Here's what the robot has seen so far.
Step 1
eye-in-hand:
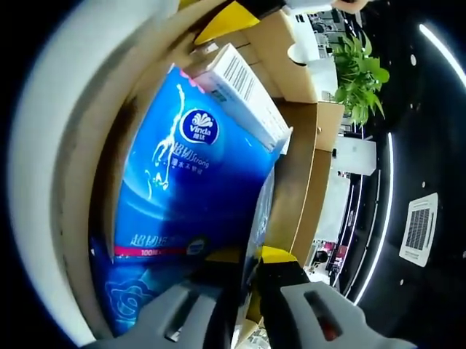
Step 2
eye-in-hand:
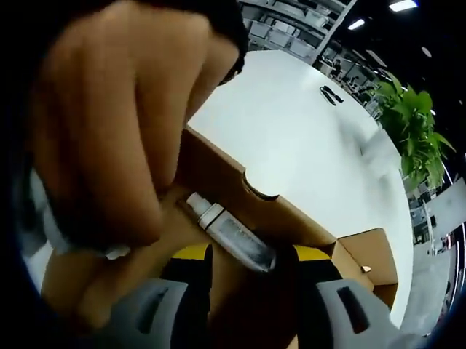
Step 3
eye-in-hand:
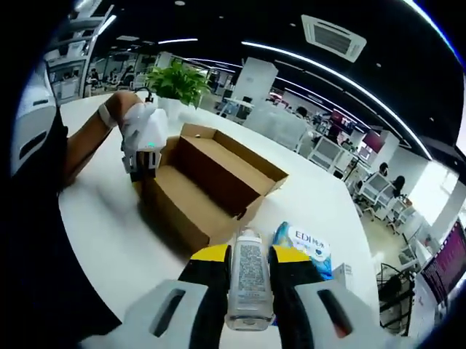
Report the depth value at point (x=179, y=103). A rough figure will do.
28in
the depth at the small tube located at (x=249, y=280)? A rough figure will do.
3in
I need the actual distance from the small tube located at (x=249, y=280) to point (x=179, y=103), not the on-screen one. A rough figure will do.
34in
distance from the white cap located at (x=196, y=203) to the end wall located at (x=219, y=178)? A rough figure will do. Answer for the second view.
2in
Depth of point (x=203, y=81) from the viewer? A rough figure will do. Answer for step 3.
27in
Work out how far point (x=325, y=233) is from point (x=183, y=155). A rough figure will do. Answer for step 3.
19in
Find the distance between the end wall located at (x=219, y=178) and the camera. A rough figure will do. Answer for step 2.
5in
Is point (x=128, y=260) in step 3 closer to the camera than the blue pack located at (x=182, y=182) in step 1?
No
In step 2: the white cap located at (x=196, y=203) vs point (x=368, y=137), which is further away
Point (x=368, y=137)
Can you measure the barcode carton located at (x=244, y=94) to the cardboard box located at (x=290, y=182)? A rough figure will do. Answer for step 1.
4in
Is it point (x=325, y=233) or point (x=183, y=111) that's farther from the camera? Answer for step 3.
Point (x=183, y=111)
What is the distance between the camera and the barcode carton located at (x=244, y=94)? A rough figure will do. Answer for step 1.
3in
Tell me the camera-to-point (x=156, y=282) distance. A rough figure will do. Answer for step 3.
7in
